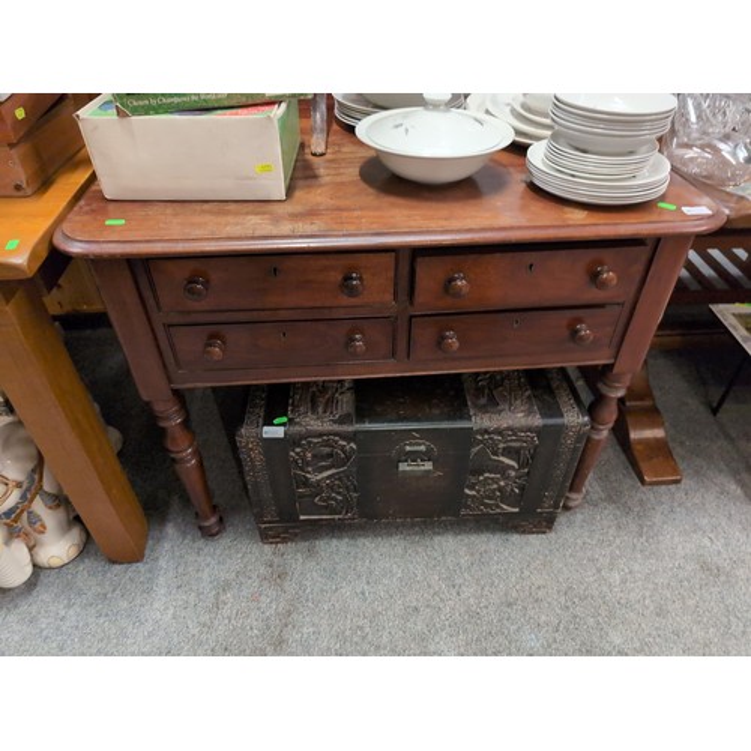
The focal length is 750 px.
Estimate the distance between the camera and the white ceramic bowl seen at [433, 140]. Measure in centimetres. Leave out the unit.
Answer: 118.4
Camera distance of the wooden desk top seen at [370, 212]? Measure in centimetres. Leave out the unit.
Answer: 115.2
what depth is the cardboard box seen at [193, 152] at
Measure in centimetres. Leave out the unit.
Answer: 113.0
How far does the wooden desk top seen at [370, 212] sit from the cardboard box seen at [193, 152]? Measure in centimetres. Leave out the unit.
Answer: 28.0
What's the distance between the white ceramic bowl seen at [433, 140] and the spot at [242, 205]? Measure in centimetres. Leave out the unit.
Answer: 31.6
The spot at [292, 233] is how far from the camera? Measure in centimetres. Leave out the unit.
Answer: 110.6
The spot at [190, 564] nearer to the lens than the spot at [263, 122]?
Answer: no
